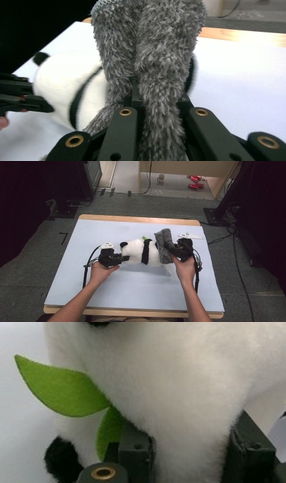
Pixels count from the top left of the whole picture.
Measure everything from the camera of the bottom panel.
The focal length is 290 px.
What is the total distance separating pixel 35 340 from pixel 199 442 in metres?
0.169

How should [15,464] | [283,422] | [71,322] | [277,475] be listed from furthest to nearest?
[283,422] > [15,464] > [71,322] > [277,475]

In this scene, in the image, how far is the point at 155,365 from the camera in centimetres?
8.1

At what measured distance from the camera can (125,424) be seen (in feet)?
0.305

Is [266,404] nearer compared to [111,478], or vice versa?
[111,478]

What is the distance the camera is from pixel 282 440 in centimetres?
23.2

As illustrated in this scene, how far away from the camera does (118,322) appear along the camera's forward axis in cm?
8.2

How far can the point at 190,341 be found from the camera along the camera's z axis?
7.9cm

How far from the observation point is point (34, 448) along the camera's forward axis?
0.165m

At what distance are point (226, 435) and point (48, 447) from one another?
0.373 ft

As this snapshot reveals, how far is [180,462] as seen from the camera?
0.294 ft

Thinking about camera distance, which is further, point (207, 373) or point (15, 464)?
point (15, 464)

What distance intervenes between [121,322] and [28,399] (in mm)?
122

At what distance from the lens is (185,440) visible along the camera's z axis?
0.282 ft

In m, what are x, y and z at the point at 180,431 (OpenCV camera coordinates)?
(0.011, 0.008, 0.085)

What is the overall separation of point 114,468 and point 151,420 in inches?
0.79

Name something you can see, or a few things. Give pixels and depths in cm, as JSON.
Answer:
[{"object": "green felt leaf", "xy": [66, 389], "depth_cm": 10.0}]

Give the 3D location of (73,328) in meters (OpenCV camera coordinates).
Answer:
(-0.021, -0.023, 0.092)
